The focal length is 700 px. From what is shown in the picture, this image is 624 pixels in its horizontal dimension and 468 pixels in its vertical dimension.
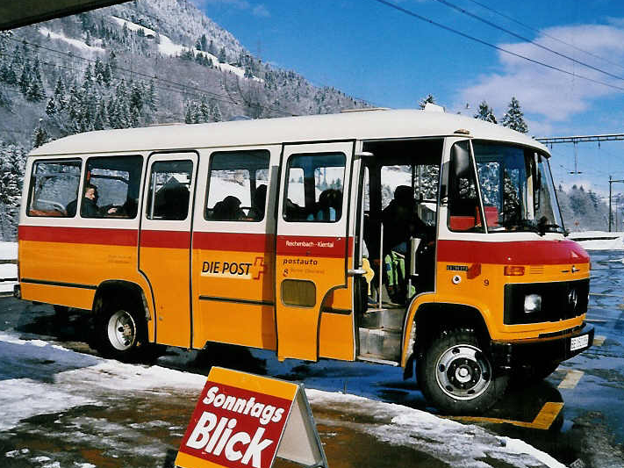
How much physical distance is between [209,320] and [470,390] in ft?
10.6

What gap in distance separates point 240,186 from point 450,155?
8.99ft

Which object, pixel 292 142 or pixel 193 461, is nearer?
pixel 193 461

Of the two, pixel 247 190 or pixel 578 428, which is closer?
pixel 578 428

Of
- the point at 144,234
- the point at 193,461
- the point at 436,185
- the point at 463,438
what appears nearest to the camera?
the point at 193,461

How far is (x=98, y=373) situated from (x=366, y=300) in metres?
3.45

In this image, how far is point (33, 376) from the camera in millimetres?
8478

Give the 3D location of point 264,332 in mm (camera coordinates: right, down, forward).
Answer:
(-547, 1134, 8117)

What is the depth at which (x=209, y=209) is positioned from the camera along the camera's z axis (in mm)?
8637

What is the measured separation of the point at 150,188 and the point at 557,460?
5916 millimetres

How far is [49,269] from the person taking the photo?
402 inches

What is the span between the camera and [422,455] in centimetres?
572

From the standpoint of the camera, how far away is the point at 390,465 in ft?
18.0

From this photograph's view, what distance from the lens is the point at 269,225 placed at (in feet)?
26.7

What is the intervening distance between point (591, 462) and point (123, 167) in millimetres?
6827

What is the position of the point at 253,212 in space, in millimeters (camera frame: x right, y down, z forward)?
(-696, -250, 8311)

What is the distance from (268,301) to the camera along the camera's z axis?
8.08 meters

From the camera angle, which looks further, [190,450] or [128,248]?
[128,248]

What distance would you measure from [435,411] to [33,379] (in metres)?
4.67

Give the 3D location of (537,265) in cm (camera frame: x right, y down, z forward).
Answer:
(223, 31, 690)

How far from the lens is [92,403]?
7.29 meters

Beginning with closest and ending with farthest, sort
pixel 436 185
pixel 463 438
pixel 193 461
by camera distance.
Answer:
pixel 193 461 < pixel 463 438 < pixel 436 185

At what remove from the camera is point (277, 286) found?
7904mm
